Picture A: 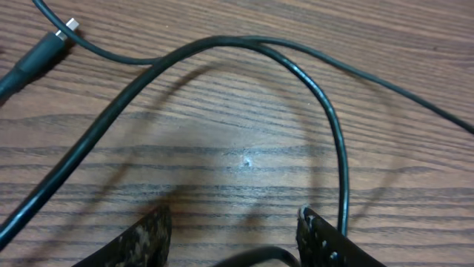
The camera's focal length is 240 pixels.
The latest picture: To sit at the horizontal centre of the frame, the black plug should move right.
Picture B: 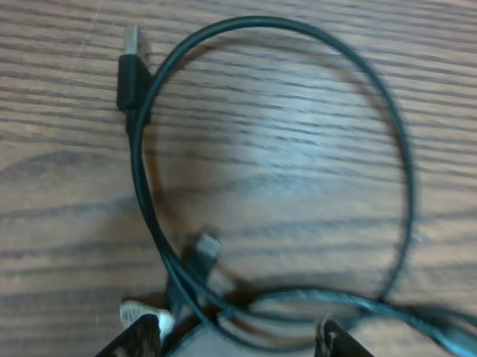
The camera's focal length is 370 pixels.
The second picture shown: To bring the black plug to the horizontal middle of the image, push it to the right.
